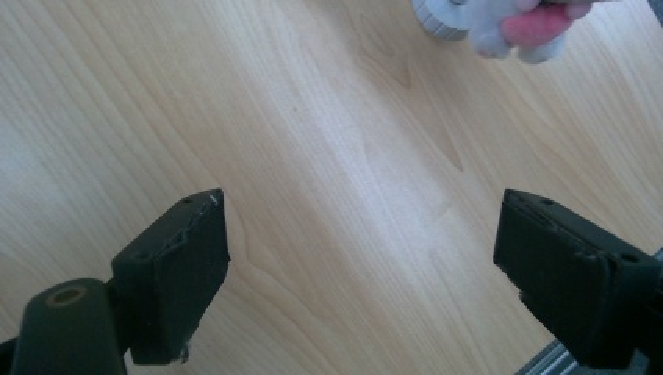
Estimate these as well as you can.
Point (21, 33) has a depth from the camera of 20.6 cm.
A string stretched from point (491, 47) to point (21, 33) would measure 27.5 cm.
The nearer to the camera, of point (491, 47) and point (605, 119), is point (491, 47).
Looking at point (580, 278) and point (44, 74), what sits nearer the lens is point (580, 278).
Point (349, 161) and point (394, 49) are 8.8 cm apart.
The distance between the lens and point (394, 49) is 24.3 cm.
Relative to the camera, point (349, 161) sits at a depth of 23.7 cm.
